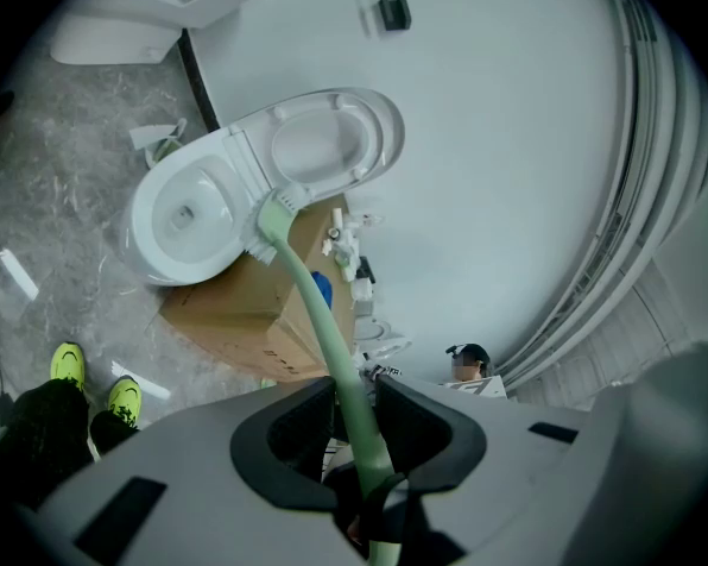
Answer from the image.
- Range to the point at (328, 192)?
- 26.7 inches
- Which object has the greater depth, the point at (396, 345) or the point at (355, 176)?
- the point at (396, 345)
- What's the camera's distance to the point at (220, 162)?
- 18.5 inches
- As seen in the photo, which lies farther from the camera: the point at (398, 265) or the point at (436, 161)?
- the point at (398, 265)
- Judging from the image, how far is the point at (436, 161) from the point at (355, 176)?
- 17.4 inches
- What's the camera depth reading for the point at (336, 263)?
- 32.2 inches
